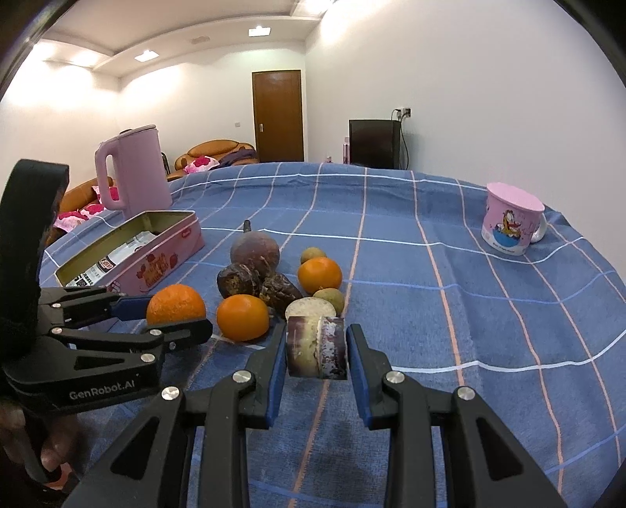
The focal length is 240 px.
Out of the brown door at (278, 115) and the pink kettle at (135, 172), closest to the camera is the pink kettle.
From the lens, the orange sofa at (213, 152) is about 131 in away.
Judging by eye, the pink cartoon mug at (511, 221) is 10 in from the camera.
